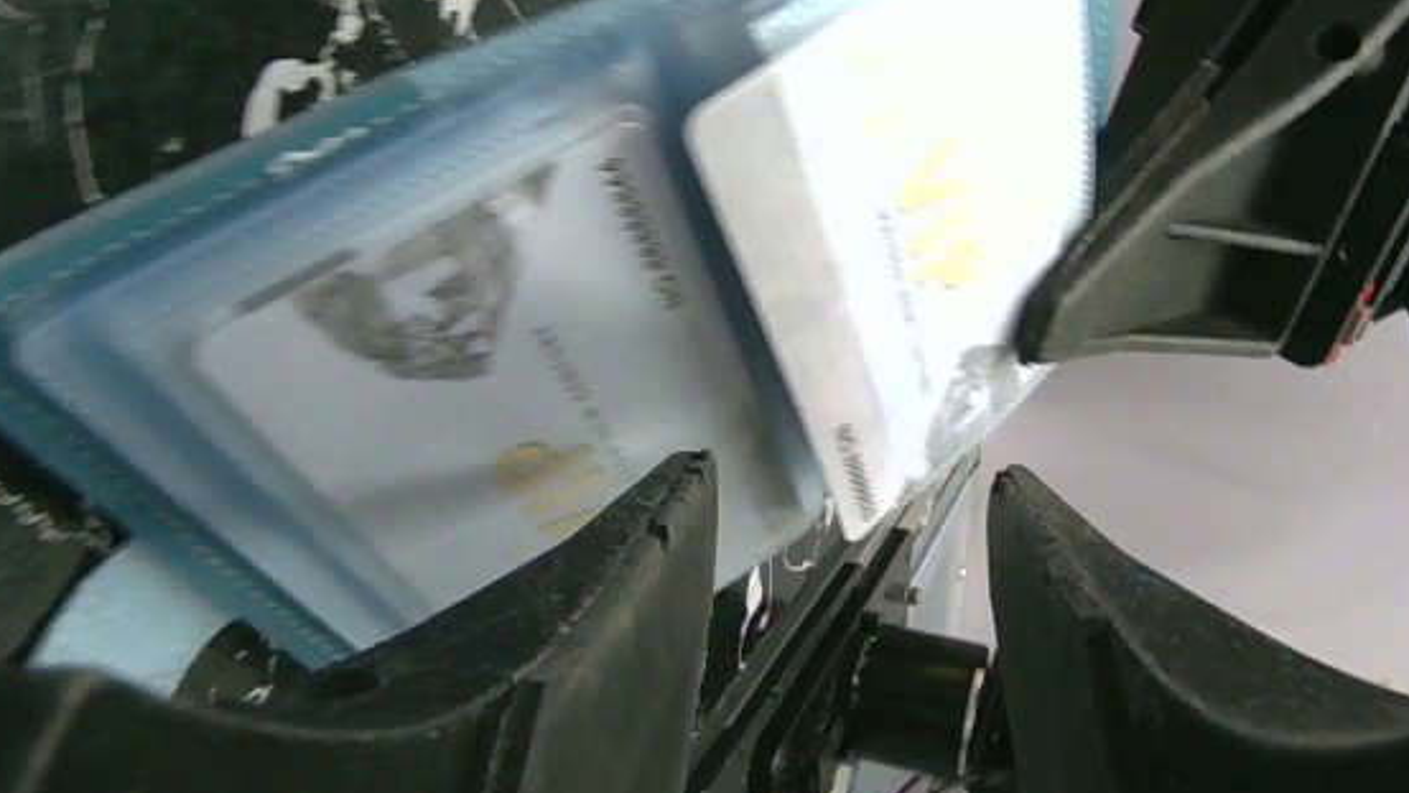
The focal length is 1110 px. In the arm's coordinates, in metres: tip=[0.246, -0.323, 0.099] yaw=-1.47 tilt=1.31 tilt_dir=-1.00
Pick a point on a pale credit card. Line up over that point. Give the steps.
Pale credit card: at (482, 365)
Where the gripper would land: (318, 399)
Offset right in the picture ≈ -0.024 m, after correcting for the viewing angle (in raw pixels, the point is right of the landing spot)
Offset up in the picture ≈ 0.024 m
Picture right, in the arm's axes = (cos(yaw), sin(yaw)) = (cos(-1.47), sin(-1.47)) = (0.101, -0.995)
Picture up, in the arm's axes = (-sin(yaw), cos(yaw)) = (0.995, 0.101)
Move = offset right * picture right + offset up * picture up = -0.024 * (0.101, -0.995) + 0.024 * (0.995, 0.101) = (0.021, 0.026) m
Goal = tip + move = (0.246, -0.323) + (0.021, 0.026) = (0.267, -0.297) m
Distance to move = sqrt(0.021^2 + 0.026^2) = 0.033 m
Already lined up (within 0.02 m)? 0.033 >= 0.02, so no
